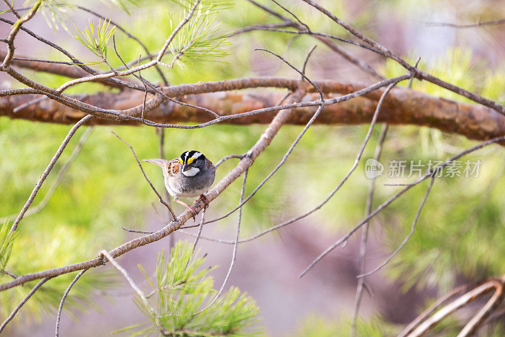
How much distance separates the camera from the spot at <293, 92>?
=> 111.4 cm.
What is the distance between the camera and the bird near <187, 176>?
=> 101.3 cm.
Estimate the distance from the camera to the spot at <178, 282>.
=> 81.8 cm.
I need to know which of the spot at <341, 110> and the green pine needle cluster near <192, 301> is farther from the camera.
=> The spot at <341, 110>.
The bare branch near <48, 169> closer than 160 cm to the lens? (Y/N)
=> Y.
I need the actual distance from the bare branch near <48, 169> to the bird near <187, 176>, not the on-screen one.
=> 25.1 cm.
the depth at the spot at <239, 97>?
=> 120.5 cm.
